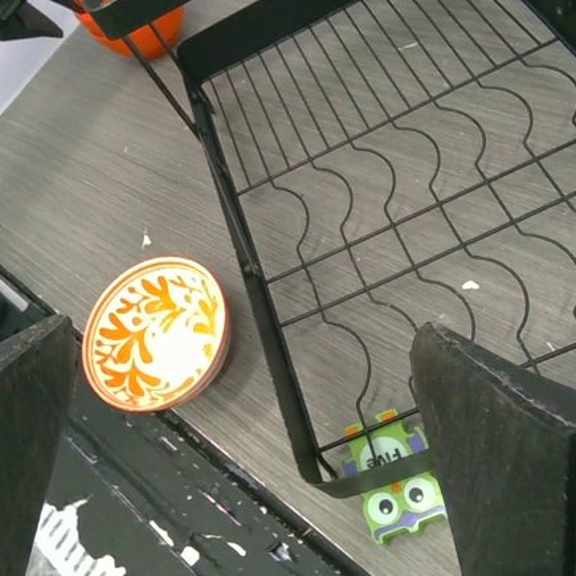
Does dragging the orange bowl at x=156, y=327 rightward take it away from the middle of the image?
no
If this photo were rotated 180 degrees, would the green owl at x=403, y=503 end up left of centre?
yes
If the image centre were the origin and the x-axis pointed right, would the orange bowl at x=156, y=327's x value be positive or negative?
negative
